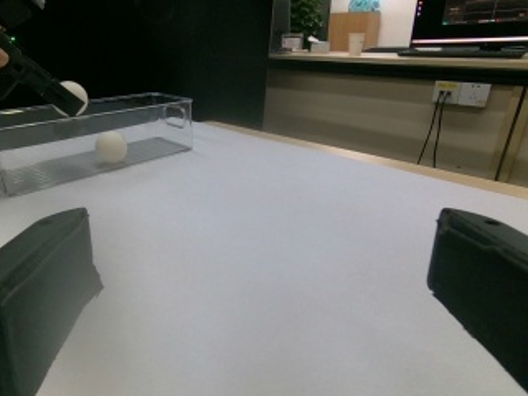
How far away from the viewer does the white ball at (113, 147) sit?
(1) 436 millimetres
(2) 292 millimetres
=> 1
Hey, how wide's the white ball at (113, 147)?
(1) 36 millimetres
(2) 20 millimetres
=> 1
